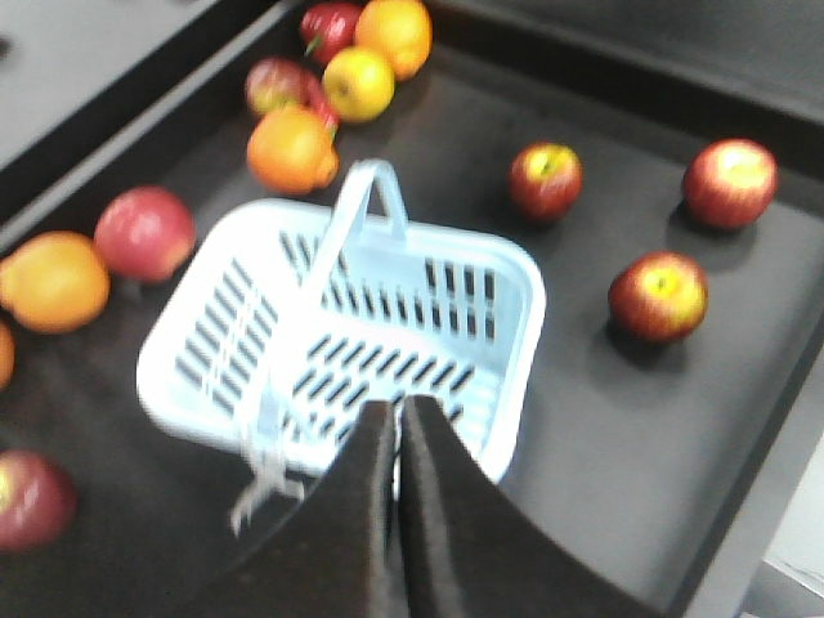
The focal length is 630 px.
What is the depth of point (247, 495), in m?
0.544
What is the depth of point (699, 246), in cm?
61.9
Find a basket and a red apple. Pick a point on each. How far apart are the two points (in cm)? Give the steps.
Basket: at (344, 305), depth ≈ 60.7 cm
Red apple: at (730, 180), depth ≈ 57.1 cm
Difference across the image ≈ 36.7 cm
Depth difference = 60.7 - 57.1 = 3.6 cm
Straight-line distance = sqrt(difference across the image^2 + depth difference^2) = sqrt(36.7^2 + 3.6^2) = 36.9 cm
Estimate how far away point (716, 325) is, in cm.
57.3
